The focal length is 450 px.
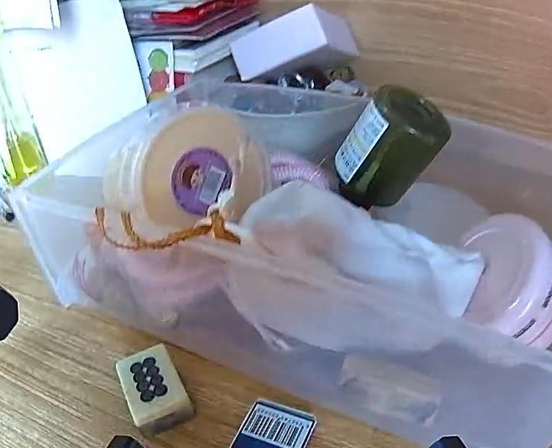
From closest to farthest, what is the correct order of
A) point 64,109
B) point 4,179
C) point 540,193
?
point 540,193 < point 64,109 < point 4,179

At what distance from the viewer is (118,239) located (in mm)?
162

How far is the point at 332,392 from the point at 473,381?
0.06 meters

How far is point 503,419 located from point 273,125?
0.24m

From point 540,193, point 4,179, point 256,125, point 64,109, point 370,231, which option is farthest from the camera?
point 4,179

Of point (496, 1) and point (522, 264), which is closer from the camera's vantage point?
point (522, 264)

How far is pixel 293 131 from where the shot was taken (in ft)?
1.00

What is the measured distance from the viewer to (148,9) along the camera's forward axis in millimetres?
278

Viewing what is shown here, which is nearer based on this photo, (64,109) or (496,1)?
(496,1)

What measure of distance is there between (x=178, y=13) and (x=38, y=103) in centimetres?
16.4

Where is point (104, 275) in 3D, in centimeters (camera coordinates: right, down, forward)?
(-7.9, 2.1, 20.0)

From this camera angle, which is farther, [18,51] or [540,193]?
[18,51]

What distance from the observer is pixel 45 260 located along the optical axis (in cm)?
22.0

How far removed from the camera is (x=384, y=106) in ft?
0.66

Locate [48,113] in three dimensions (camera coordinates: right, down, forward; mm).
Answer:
(-195, -106, 357)

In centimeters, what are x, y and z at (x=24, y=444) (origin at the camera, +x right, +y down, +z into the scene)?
(-11.7, 9.4, 16.6)

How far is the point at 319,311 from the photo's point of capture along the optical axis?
0.14 metres

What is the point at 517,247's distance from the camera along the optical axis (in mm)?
161

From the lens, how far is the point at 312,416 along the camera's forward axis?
0.17 metres

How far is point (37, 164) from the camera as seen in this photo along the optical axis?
1.193 feet

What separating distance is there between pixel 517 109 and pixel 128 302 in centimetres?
31.6

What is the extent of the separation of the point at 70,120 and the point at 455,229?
0.31 m
